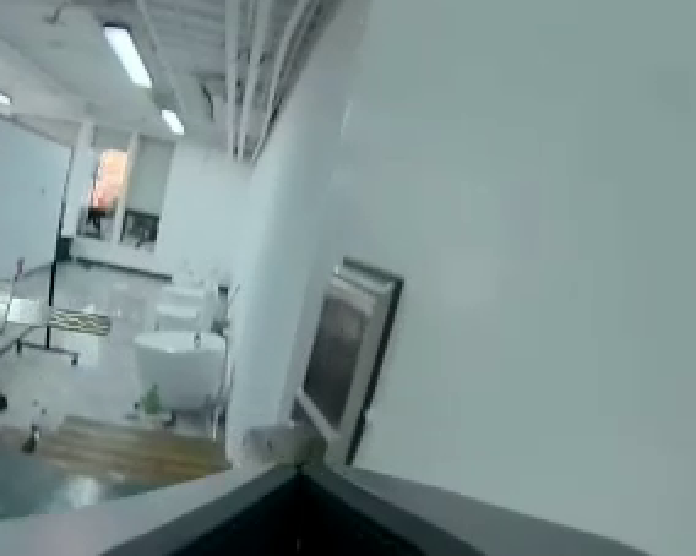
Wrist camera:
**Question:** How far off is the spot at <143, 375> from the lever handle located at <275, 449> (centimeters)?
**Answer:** 250.1

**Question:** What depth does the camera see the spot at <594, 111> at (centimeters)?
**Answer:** 12.0

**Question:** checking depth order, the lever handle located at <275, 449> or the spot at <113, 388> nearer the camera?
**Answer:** lever handle located at <275, 449>

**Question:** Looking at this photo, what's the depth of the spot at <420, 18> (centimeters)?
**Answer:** 22.5

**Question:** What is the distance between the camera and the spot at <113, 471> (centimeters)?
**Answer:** 147.9

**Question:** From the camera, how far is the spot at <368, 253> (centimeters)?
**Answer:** 24.3

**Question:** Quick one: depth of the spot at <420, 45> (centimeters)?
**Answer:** 22.2

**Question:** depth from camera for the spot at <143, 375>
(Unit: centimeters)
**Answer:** 224.9

